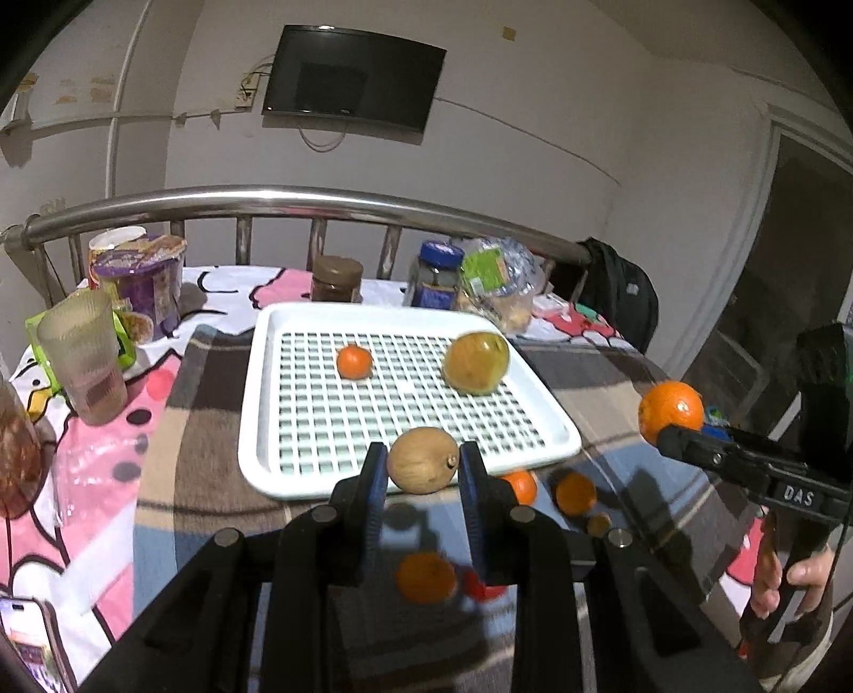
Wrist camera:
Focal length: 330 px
> Identify the one closer to the camera: the metal rail or the white slotted tray.
A. the white slotted tray B. the metal rail
A.
> How far would I have to move to get from the metal rail located at column 244, row 203 to the white slotted tray located at column 309, row 424 in a straight line?
A. 10.8 in B. 17.1 in
B.
> For a two-finger grasp, how wide is the kiwi located at column 425, row 456?
A. 1.5 in B. 1.0 in
B.
> How far does the kiwi located at column 425, row 456 lie from the point of view of this shot?
A. 12.8 in B. 7.4 in C. 4.3 in D. 22.1 in
C.
